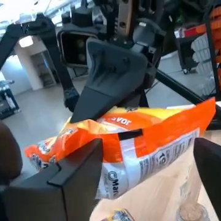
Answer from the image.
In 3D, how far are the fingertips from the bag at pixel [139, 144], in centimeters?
0.5 cm
